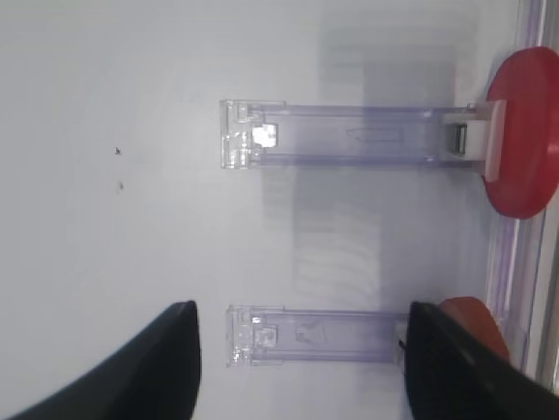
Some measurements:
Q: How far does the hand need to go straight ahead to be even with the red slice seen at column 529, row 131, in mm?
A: 102 millimetres.
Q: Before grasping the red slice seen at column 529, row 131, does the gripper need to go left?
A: No.
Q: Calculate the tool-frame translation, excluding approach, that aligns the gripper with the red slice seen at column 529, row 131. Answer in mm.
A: 99 millimetres right, 27 millimetres up.
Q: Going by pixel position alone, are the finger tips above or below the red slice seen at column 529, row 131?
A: Below.
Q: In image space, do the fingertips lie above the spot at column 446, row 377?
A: Yes.
